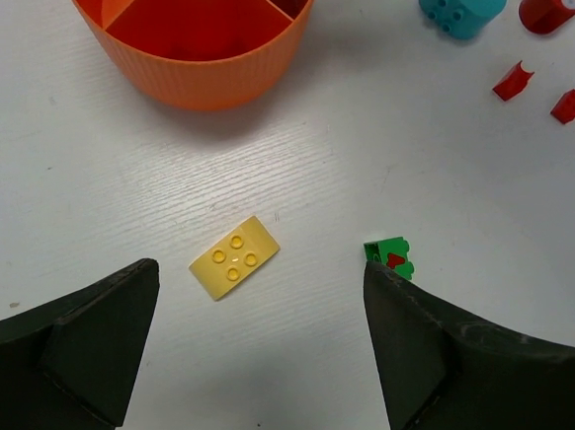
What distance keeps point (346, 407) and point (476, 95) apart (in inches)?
10.92

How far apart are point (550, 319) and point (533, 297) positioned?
2.3cm

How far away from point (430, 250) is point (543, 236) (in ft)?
0.332

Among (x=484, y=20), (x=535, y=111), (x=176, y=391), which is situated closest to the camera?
(x=176, y=391)

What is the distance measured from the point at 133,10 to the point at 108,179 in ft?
0.409

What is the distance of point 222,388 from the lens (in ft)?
0.918

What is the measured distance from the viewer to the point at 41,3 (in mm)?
294

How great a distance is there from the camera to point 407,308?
0.327ft

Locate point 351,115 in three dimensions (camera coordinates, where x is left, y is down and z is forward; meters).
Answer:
(-0.051, -0.080, 0.318)

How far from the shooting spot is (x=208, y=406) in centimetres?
27.7

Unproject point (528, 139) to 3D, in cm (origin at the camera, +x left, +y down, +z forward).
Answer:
(-20.5, -6.4, 33.7)

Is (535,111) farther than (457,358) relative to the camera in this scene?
Yes

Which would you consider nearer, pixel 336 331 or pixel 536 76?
pixel 336 331

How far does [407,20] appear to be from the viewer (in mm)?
335

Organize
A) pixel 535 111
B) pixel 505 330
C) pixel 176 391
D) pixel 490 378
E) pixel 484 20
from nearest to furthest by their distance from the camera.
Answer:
pixel 490 378 → pixel 505 330 → pixel 176 391 → pixel 484 20 → pixel 535 111

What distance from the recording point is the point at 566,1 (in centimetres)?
32.1

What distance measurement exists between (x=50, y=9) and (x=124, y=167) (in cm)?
13.8

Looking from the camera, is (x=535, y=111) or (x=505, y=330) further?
(x=535, y=111)

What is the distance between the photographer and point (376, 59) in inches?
12.87

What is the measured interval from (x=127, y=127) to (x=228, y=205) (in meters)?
0.097

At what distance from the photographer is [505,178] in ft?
1.082

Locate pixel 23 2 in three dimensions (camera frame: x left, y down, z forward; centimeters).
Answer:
(20.4, -16.4, 29.3)

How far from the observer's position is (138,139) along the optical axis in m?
0.293
